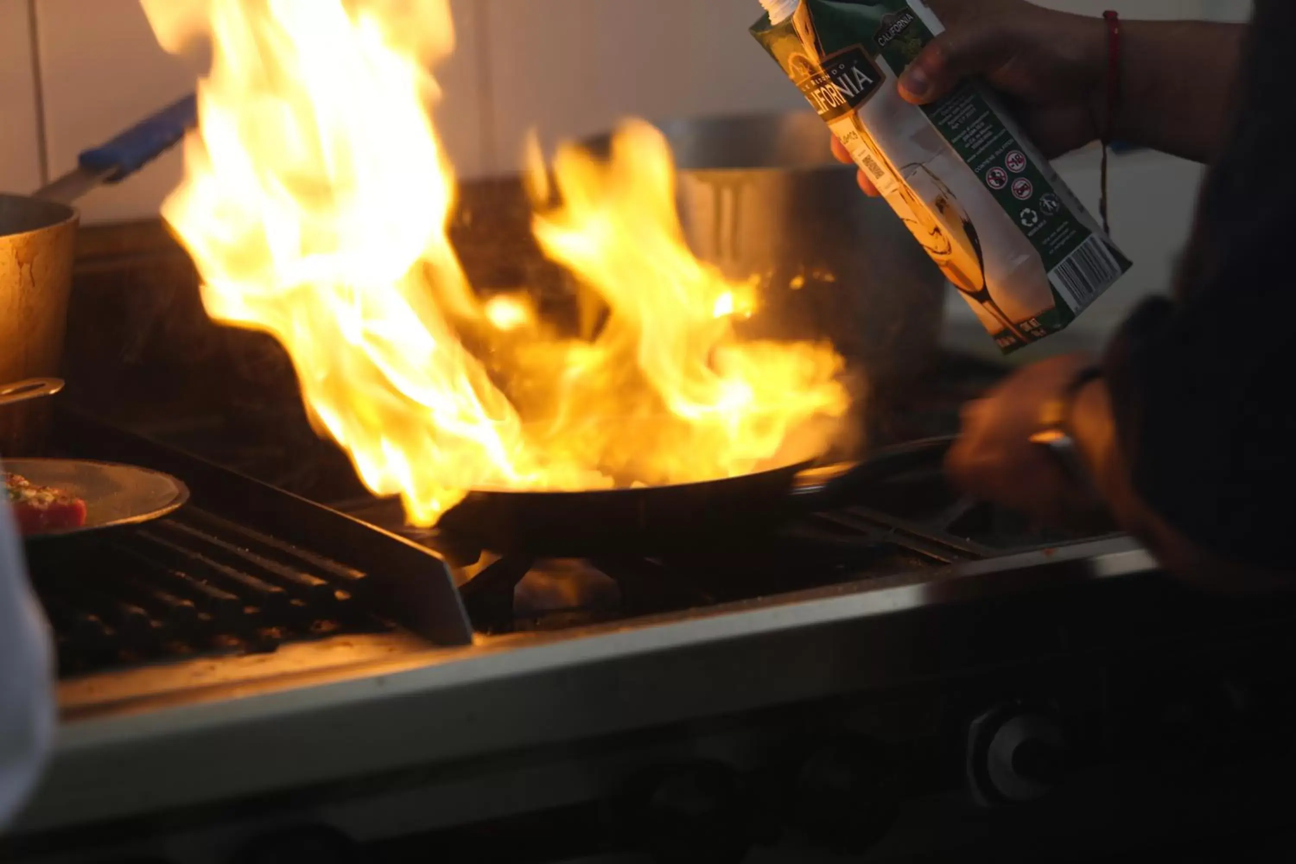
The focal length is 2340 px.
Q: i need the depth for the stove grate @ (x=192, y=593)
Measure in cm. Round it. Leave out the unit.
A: 136
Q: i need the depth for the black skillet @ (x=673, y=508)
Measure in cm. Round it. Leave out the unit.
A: 142
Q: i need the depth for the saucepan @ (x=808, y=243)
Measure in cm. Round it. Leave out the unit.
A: 180
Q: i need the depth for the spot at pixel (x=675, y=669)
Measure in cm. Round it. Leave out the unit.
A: 129
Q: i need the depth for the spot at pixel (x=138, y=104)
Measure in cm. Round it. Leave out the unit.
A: 184
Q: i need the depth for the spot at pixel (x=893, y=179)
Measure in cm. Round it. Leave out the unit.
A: 157
